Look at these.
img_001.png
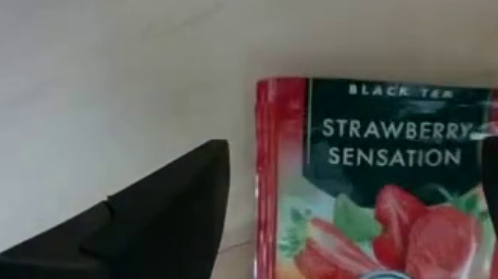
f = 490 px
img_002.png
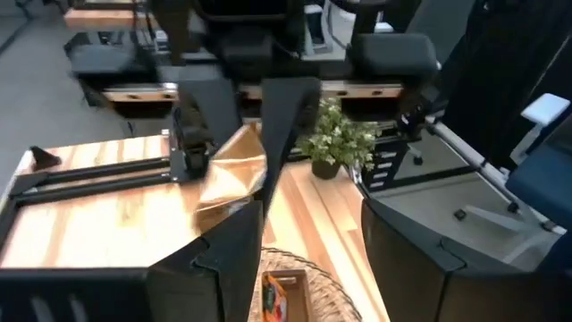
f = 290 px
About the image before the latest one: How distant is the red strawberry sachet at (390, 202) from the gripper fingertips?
1.4 cm

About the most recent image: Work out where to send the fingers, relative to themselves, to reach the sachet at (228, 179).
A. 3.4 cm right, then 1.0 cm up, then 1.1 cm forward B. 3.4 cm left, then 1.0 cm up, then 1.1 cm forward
B.

